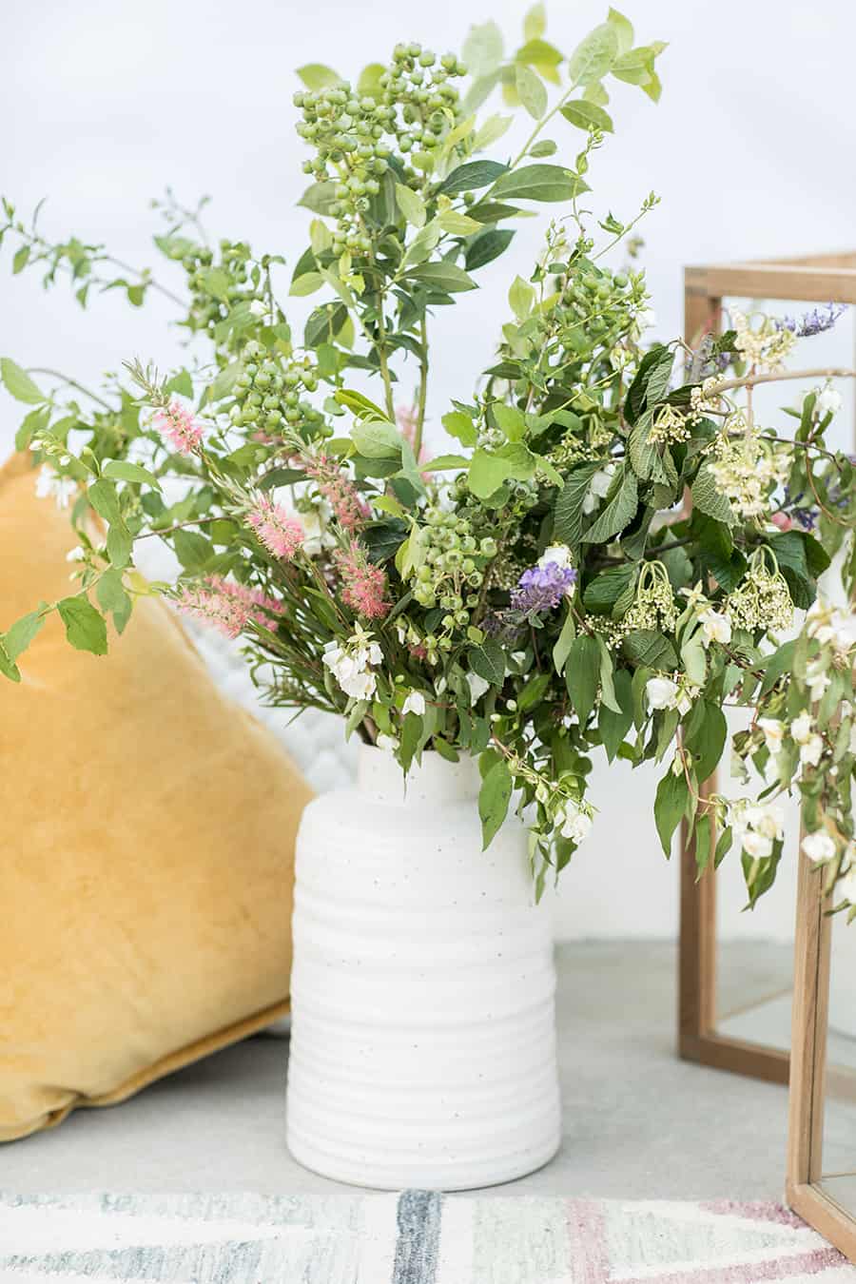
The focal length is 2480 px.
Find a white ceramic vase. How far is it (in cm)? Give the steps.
Location: (418, 989)
Edge pixels: (388, 754), (434, 1189)
Size in the image = sqrt((434 - 388)**2 + (1189 - 754)**2) = 437 px
Physical size ~ 27.5 cm
Distance = focal length * physical size / size in the image = 2480 * 27.5 / 437 = 156.1 cm
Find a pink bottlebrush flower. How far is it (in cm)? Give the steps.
Location: (227, 605)
Edge pixels: (180, 597), (280, 612)
Size in the image = sqrt((280 - 180)**2 + (612 - 597)**2) = 101 px
Physical size ~ 6.1 cm
Distance = focal length * physical size / size in the image = 2480 * 6.1 / 101 = 149.8 cm
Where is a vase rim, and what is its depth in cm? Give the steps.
Location: (418, 777)
Edge pixels: (357, 773), (480, 782)
Size in the image = sqrt((480 - 357)**2 + (782 - 773)**2) = 123 px
Physical size ~ 7.8 cm
Distance = focal length * physical size / size in the image = 2480 * 7.8 / 123 = 157.3 cm
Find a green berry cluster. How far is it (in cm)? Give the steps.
Location: (371, 131)
Edge pixels: (333, 249), (436, 54)
Size in the image = sqrt((436 - 333)**2 + (249 - 54)**2) = 221 px
Physical size ~ 12.8 cm
Distance = focal length * physical size / size in the image = 2480 * 12.8 / 221 = 143.6 cm
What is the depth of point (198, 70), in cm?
216.2
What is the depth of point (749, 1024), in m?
1.809
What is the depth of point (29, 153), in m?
2.108
